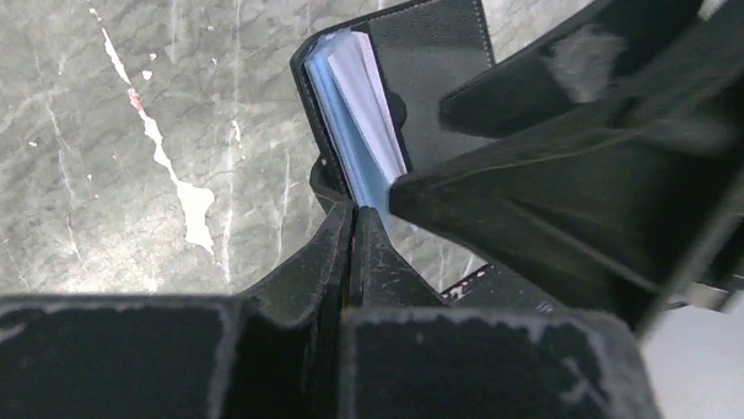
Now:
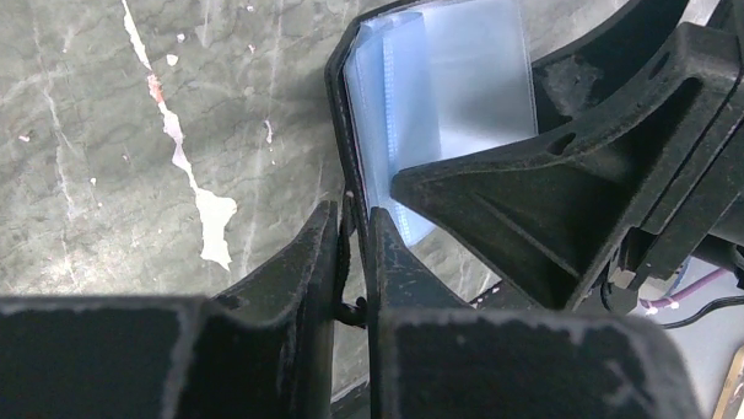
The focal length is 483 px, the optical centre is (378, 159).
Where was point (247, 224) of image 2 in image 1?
[224, 211]
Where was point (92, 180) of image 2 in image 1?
[89, 176]
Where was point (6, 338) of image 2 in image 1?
on the gripper
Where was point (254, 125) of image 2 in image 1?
[223, 126]
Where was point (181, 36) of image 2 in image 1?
[153, 55]
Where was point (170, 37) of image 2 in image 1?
[144, 56]
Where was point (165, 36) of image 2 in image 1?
[139, 56]
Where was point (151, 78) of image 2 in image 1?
[131, 90]
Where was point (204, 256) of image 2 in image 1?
[188, 239]
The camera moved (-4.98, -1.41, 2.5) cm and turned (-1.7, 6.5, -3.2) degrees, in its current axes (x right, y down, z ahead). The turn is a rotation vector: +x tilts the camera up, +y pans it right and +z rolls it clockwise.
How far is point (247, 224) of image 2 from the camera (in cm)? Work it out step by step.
Same point in image 1: (224, 211)
Lens distortion: small
Corrected for the turn = (224, 211) rotated by (1.7, -6.5, 3.2) degrees = (159, 188)
Disparity in x = 159 - 247 = -88 px
Pixels from centre = 159 - 378 = -219 px
Depth = (focal length * move right - pixels from centre * move ahead) / disparity = (483 * (-4.98) - (-219) * 2.5) / (-88) = (-2405.34 - (-547.5)) / (-88) = -1857.84 / (-88) = 21.1 cm
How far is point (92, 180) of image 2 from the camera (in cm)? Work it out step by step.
Same point in image 1: (89, 176)
Lens distortion: small
Corrected for the turn = (89, 176) rotated by (1.7, -6.5, 3.2) degrees = (9, 143)
Disparity in x = 9 - 92 = -83 px
Pixels from centre = 9 - 378 = -369 px
Depth = (focal length * move right - pixels from centre * move ahead) / disparity = (483 * (-4.98) - (-369) * 2.5) / (-83) = (-2405.34 - (-922.5)) / (-83) = -1482.84 / (-83) = 17.9 cm
